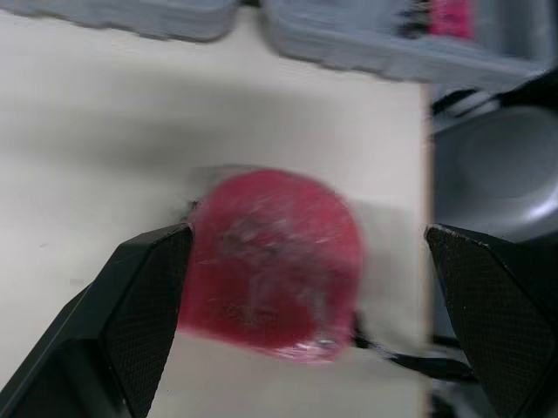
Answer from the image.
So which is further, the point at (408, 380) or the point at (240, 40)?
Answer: point at (240, 40)
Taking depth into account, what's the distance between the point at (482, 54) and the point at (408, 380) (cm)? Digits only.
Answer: 12.2
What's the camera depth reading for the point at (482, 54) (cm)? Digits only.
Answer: 12.9
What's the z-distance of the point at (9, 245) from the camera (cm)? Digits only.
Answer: 11.0
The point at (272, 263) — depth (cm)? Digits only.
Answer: 9.5
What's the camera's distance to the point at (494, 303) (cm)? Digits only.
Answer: 7.1
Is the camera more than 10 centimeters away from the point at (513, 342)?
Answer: Nope.
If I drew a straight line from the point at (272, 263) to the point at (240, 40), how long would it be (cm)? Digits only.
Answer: 9.6
